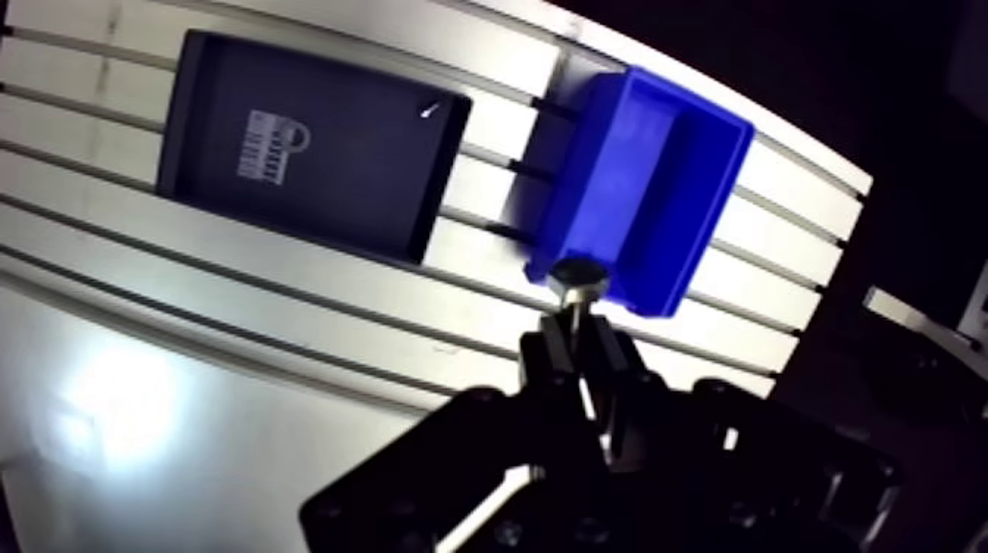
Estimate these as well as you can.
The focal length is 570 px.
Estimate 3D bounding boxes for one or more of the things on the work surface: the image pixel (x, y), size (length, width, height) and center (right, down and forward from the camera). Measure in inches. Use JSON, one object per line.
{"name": "black plastic tray", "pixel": [334, 153], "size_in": [8.2, 5.2, 1.2], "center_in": [-5.2, -3.6, 14.8]}

